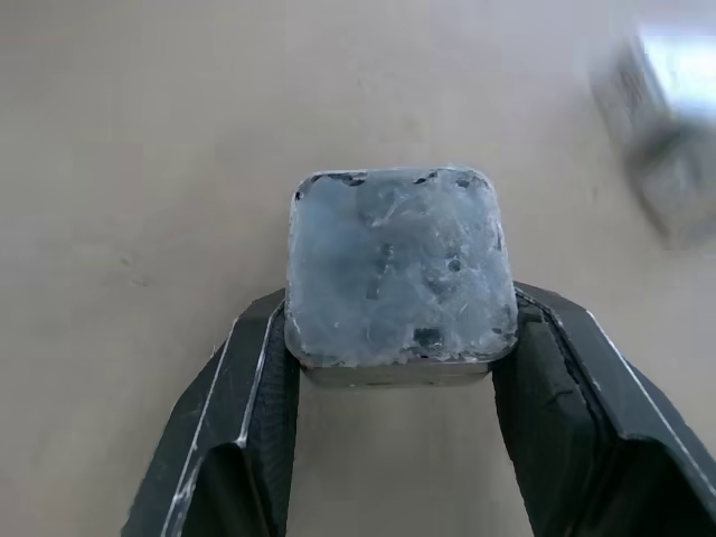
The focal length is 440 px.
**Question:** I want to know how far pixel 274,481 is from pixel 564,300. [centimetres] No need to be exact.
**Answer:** They're about 6 centimetres apart.

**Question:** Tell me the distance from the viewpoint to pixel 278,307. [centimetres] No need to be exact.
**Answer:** Roughly 9 centimetres.

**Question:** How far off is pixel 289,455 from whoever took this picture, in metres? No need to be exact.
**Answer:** I'd say 0.08 metres.

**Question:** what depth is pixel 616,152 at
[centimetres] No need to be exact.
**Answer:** Close to 16 centimetres.

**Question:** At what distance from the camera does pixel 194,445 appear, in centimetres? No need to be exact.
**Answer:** Looks like 6 centimetres.

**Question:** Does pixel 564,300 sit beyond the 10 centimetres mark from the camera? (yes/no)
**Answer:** No.

